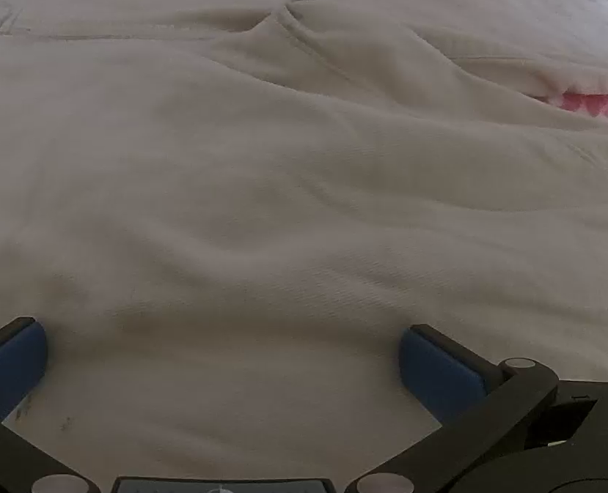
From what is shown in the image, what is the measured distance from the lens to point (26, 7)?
220 millimetres

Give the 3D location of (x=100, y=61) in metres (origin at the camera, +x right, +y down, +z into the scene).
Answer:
(-0.080, -0.074, 0.200)

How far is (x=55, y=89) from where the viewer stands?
18.9 centimetres

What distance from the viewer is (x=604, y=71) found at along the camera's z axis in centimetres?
27.4

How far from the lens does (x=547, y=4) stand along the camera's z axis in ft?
1.139

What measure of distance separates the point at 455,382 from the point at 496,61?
7.44 inches

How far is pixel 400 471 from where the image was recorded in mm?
72

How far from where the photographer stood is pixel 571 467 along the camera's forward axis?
2.65 inches

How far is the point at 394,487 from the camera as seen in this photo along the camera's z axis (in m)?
0.068

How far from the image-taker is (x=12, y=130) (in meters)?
0.175

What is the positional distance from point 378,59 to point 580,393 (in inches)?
6.25

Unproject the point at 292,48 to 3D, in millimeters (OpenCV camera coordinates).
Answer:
(-3, -78, 209)

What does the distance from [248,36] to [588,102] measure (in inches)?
7.31

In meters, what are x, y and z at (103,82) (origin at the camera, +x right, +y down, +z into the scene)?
(-0.075, -0.062, 0.192)

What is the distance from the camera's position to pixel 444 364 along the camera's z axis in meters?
0.117
